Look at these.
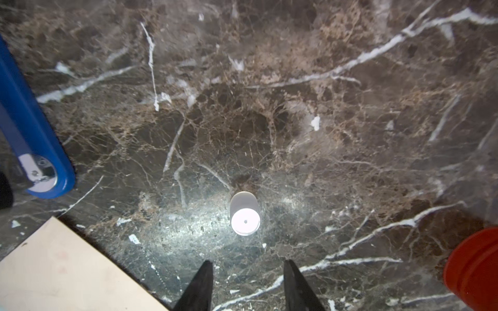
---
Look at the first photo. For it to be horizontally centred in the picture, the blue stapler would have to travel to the right.
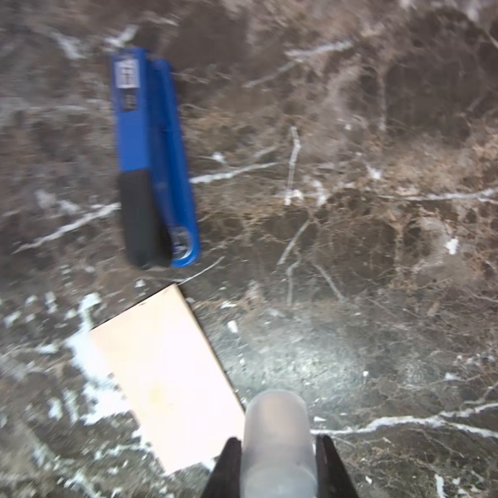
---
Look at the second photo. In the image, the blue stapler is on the left.
